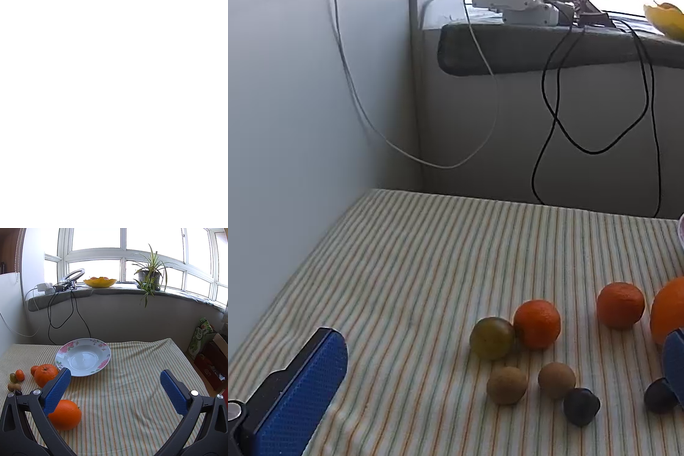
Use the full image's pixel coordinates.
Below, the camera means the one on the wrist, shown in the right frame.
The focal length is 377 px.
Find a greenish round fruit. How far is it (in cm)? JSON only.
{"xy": [492, 338], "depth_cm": 26.3}
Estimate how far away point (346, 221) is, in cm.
41.2
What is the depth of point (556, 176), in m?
0.64
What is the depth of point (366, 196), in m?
0.46
